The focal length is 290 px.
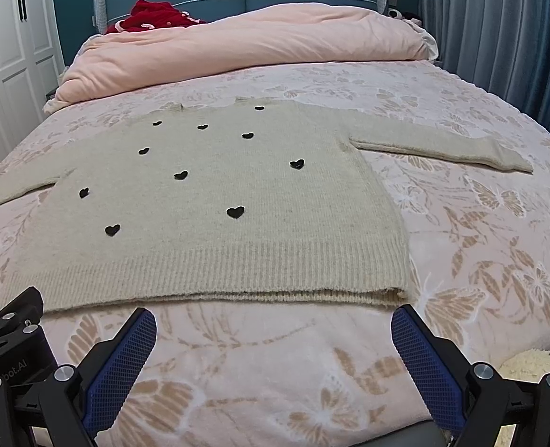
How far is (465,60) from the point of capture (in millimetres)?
1379

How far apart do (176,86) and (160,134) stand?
17.89 inches

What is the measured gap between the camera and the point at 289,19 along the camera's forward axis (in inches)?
45.62

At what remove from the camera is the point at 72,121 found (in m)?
0.704

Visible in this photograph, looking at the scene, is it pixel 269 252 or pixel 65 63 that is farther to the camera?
pixel 65 63

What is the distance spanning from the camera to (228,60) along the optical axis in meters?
0.932

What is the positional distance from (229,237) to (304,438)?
8.04 inches

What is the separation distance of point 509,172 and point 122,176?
688 mm

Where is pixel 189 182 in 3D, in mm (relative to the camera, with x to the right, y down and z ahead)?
(-116, -55, 386)

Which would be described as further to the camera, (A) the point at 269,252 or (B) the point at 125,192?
(B) the point at 125,192

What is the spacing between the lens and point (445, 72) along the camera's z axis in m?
1.054

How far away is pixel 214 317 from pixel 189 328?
2.4 centimetres

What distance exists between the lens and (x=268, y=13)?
3.868 ft

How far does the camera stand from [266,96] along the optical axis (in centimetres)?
69.8

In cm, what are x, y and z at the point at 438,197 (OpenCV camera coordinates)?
(22.6, -3.7, 36.2)

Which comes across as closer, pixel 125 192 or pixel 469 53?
pixel 125 192

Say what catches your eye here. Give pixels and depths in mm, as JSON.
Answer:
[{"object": "butterfly-print pink blanket", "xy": [486, 214], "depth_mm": 331}]

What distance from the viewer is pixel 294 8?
1194mm
